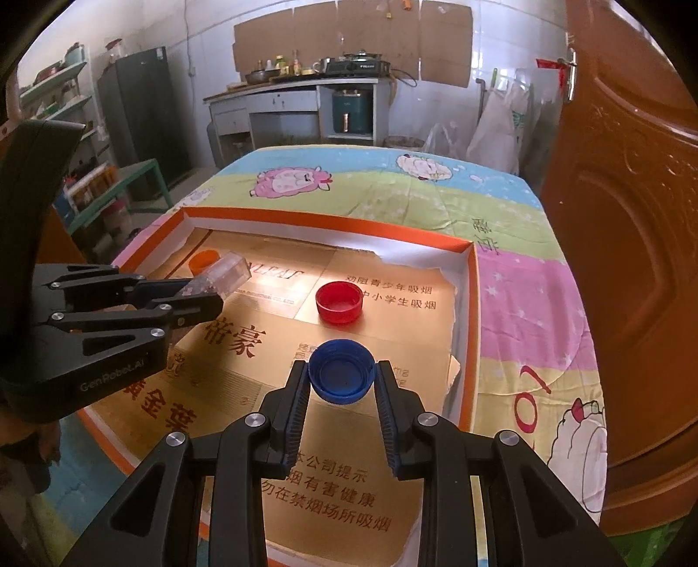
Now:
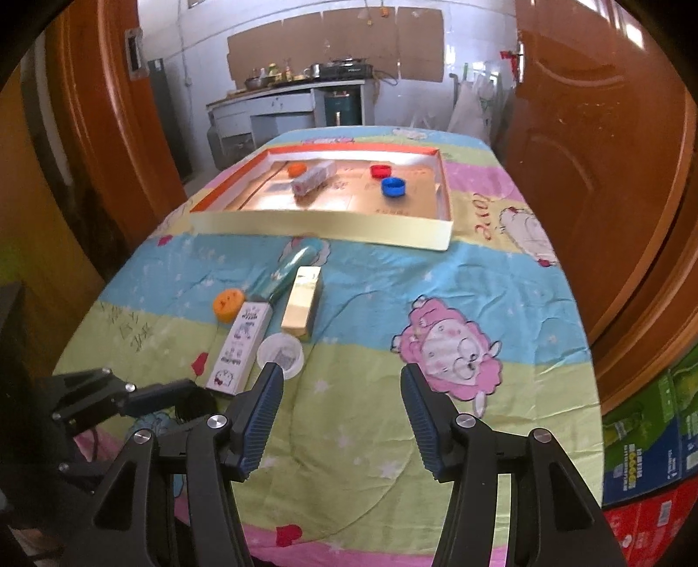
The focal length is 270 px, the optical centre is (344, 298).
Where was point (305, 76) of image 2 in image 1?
[314, 70]
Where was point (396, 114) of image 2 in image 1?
[413, 120]
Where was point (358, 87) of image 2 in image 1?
[370, 87]
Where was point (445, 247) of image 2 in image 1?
out of view
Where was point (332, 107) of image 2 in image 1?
[340, 107]
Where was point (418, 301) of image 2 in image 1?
out of view
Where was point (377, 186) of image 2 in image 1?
hidden
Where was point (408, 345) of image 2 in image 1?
out of view
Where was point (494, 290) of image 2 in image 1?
out of view
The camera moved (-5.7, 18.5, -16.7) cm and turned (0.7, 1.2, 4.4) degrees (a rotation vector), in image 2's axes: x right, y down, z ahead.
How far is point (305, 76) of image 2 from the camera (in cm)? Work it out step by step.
Same point in image 1: (314, 70)
Lens distortion: too large to triangulate
Depth by eye ~ 157.7 cm
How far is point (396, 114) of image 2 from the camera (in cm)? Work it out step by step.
Same point in image 1: (413, 120)
Lens distortion: too large to triangulate
Depth by eye ~ 168.9 cm
